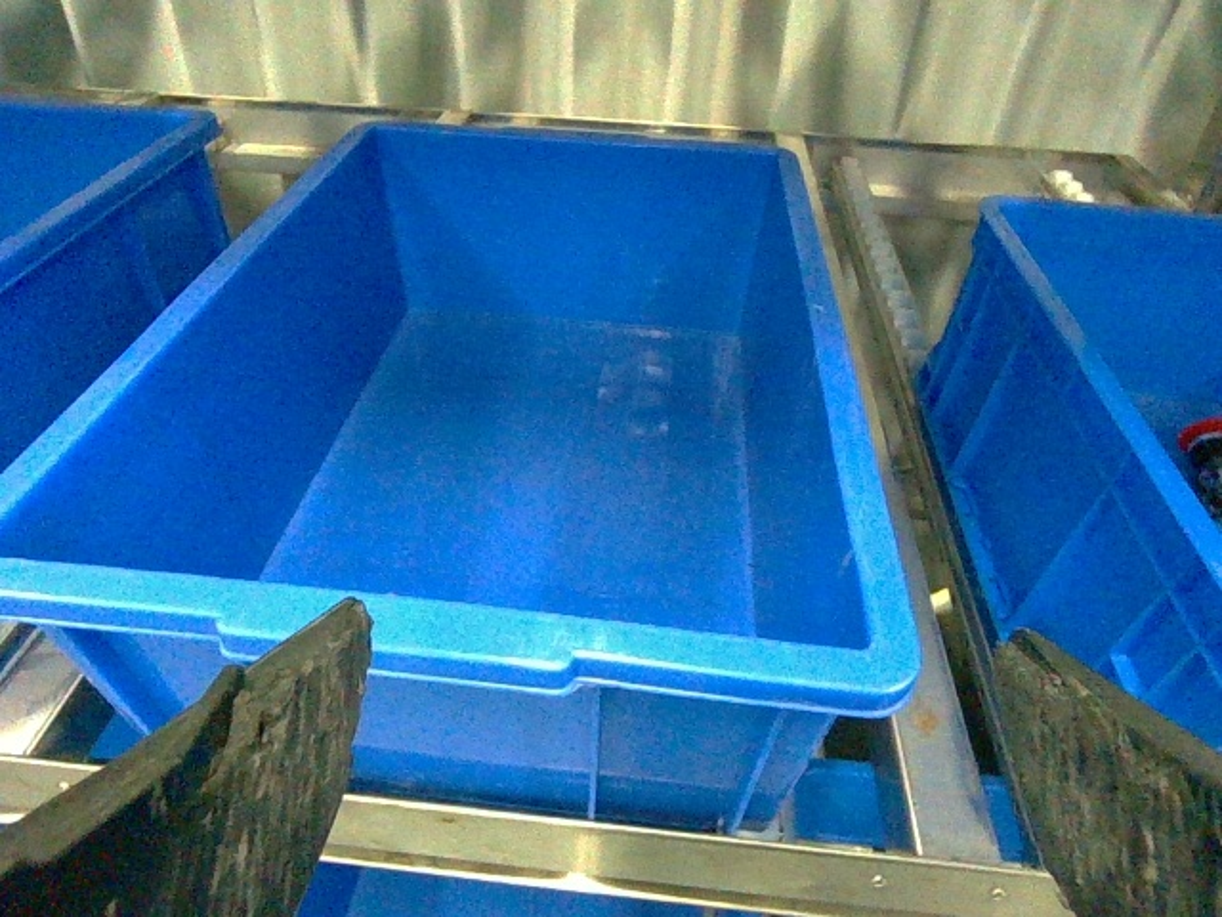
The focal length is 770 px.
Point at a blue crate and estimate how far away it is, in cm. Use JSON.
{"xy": [516, 390], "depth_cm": 65.3}
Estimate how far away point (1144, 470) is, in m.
0.35
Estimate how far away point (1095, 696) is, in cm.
8.4
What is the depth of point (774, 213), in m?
0.61
